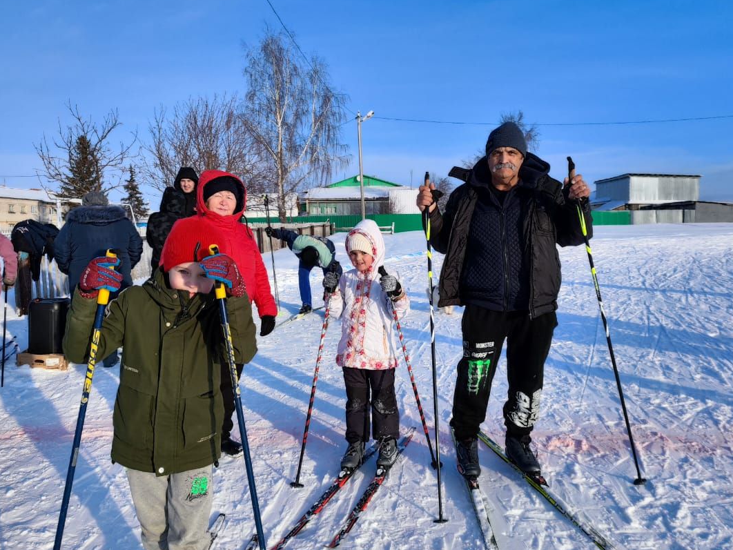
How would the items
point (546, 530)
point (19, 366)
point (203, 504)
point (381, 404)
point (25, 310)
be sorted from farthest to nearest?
1. point (25, 310)
2. point (19, 366)
3. point (381, 404)
4. point (546, 530)
5. point (203, 504)

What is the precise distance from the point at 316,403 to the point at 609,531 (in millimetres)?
2729

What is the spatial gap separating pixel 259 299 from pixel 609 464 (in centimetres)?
261

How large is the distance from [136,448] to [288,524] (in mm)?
1150

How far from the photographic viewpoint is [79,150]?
45.1 feet

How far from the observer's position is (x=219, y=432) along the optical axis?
7.92 ft

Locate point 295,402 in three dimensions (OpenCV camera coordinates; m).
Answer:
(-0.68, 1.23, 4.96)

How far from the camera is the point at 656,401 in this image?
4.63 m

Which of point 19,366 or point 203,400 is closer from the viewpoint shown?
point 203,400

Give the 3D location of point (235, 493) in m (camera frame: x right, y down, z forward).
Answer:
(-0.84, 1.39, 3.28)

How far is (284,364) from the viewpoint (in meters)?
6.24

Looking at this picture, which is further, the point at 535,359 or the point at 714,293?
the point at 714,293

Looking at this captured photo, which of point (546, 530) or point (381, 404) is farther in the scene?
point (381, 404)

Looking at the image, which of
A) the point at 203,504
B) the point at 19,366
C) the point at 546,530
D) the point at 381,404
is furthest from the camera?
the point at 19,366

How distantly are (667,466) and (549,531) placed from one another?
121 centimetres

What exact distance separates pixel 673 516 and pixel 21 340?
312 inches

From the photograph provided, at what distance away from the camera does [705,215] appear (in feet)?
147

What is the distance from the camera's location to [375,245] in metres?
3.69

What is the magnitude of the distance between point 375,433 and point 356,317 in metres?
0.84

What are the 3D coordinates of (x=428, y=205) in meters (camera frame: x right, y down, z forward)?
(0.40, -0.45, 3.30)

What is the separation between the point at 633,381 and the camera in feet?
17.2

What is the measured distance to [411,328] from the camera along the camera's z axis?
7.84 metres

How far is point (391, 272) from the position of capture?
12.0 ft
